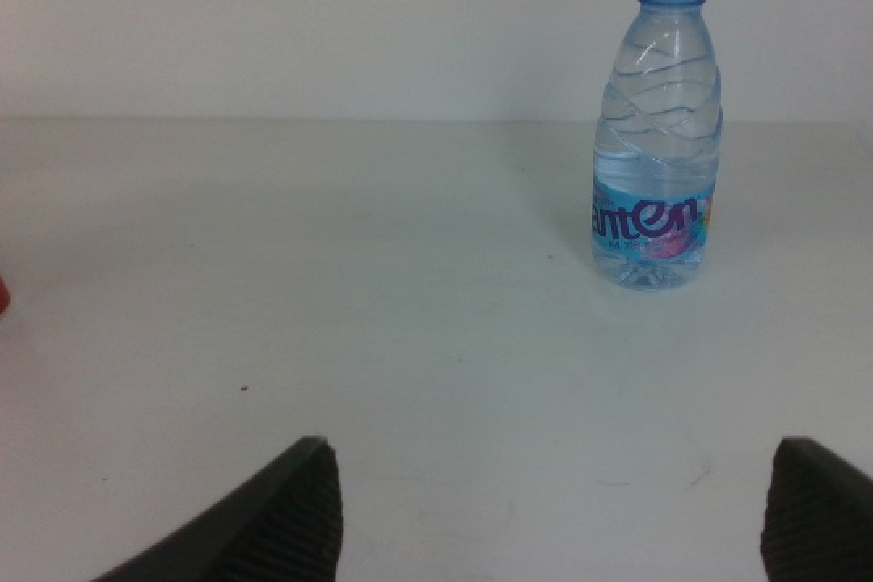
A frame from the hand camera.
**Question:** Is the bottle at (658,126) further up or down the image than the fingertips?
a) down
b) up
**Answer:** b) up

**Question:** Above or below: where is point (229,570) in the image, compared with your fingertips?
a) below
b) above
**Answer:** a) below

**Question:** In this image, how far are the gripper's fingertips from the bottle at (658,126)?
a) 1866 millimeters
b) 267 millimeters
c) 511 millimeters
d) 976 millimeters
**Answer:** b) 267 millimeters

